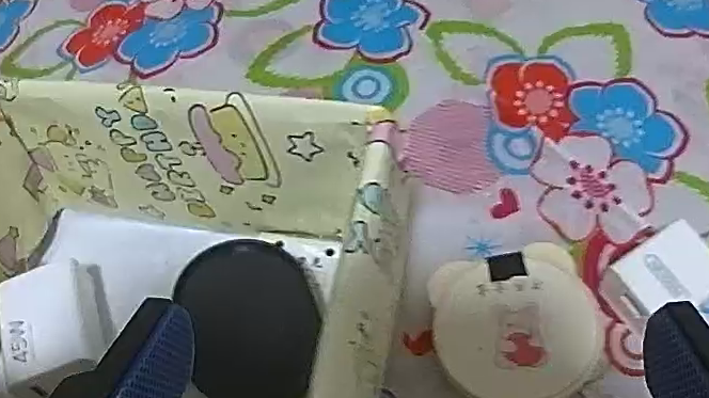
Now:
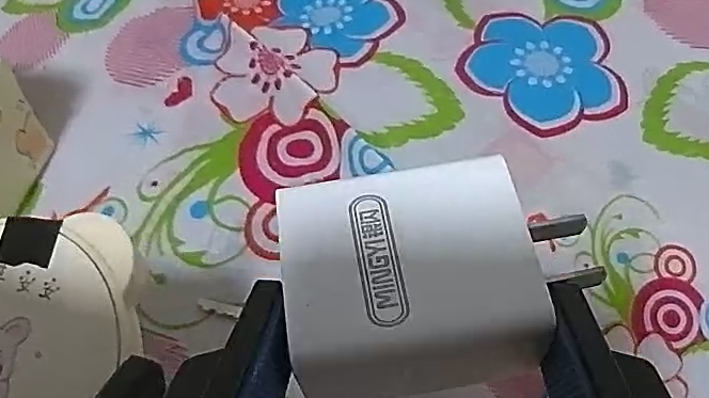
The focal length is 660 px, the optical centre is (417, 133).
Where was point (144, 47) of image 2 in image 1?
[448, 148]
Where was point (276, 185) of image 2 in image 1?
[626, 307]
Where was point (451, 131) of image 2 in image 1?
out of view
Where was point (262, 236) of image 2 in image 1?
[622, 354]
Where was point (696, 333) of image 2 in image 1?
out of view
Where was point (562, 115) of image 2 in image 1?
out of view
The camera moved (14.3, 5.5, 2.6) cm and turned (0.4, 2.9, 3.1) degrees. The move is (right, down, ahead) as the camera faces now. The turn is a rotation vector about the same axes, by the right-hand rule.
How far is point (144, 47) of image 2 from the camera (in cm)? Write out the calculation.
In image 1: (448, 148)
Lens distortion: too large to triangulate
Depth ≈ 32.5 cm
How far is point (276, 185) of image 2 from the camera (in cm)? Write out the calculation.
In image 1: (626, 307)
Lens distortion: too large to triangulate
Depth ≈ 26.5 cm
